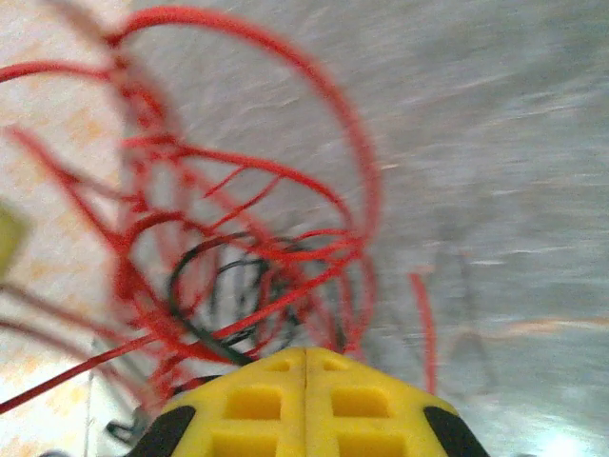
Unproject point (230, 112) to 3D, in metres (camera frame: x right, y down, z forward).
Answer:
(-0.066, -0.096, 0.317)

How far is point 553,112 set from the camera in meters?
0.15

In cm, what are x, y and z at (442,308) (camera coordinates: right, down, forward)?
(6.5, 4.0, 17.9)

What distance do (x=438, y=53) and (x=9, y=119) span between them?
561 mm

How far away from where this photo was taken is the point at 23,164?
20.06 inches

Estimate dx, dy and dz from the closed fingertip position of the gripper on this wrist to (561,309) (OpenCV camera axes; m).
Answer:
(0.099, -0.002, 0.051)

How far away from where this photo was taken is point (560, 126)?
0.477 feet

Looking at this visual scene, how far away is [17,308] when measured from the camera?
0.53 m

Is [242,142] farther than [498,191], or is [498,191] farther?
[242,142]

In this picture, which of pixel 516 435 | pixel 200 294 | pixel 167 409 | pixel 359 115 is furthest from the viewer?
pixel 200 294

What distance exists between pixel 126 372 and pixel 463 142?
1.713 ft

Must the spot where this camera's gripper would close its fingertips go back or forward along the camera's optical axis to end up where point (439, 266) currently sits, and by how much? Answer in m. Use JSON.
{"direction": "forward", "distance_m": 0.088}

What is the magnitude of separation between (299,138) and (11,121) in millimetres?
467

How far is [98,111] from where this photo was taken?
1.846 ft

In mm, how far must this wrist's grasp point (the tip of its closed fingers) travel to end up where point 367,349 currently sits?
127

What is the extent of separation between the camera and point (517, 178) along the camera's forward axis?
157 millimetres

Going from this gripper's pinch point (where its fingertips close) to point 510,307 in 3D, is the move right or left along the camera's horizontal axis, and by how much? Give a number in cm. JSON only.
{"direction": "right", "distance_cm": 8.6}

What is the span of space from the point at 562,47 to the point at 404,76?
0.07 metres

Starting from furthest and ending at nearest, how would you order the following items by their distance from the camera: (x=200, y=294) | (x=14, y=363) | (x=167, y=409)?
1. (x=14, y=363)
2. (x=200, y=294)
3. (x=167, y=409)

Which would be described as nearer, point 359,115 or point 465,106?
point 465,106

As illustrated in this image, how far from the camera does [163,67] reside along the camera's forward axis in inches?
16.61

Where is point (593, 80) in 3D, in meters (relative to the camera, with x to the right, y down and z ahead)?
(0.107, -0.054, 0.139)

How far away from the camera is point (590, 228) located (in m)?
0.14

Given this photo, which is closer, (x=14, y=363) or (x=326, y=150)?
(x=326, y=150)

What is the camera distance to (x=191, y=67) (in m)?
0.37

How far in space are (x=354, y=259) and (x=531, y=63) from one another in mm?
127
